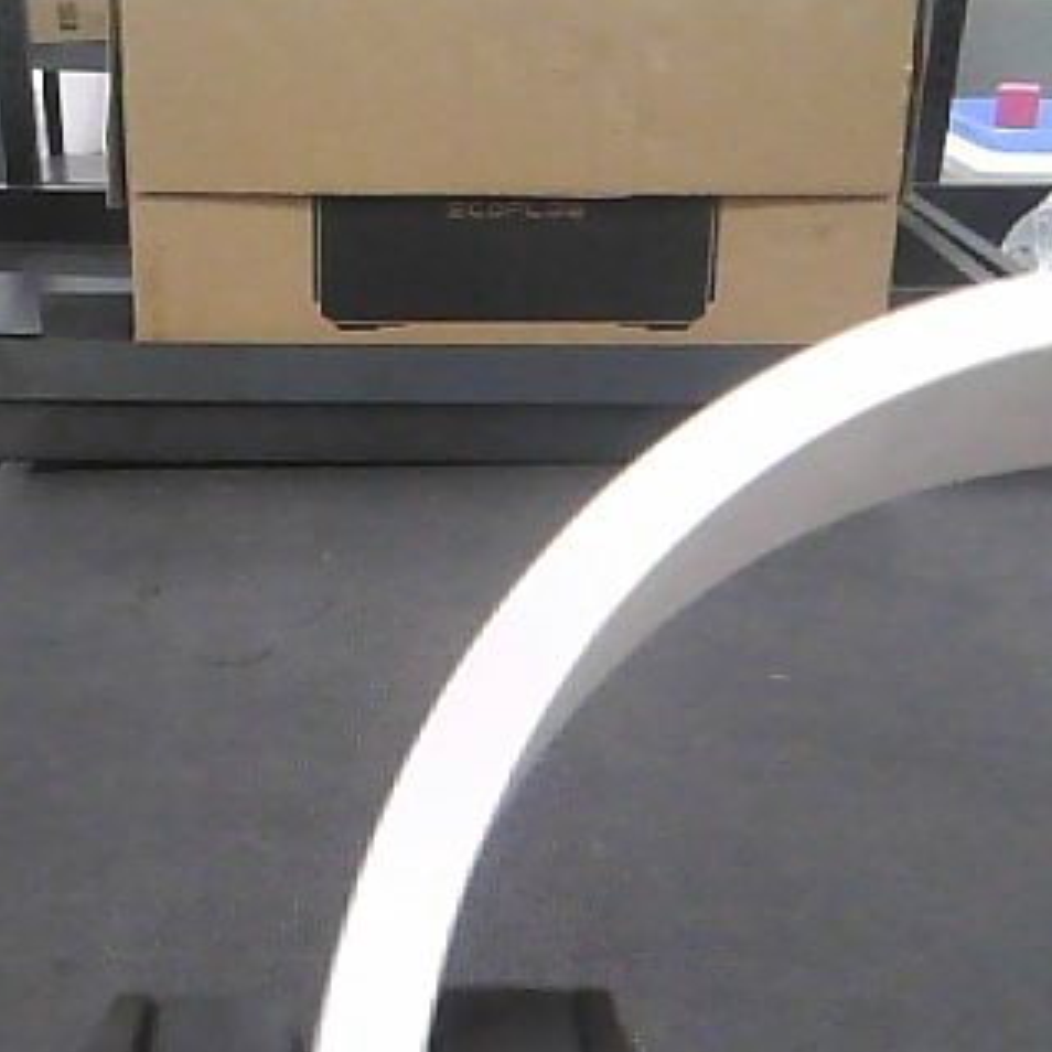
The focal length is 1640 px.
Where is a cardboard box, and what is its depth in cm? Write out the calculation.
Location: (385, 153)
Edges: (122, 158), (900, 148)
Apparent size = √((900 − 122)² + (158 − 148)²) = 778 px
Real size ≈ 45.4 cm
Depth = focal length × real size / apparent size = 1640 × 45.4 / 778 = 95.7 cm
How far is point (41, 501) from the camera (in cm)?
99.5
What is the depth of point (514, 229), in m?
0.99
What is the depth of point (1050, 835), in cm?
65.1
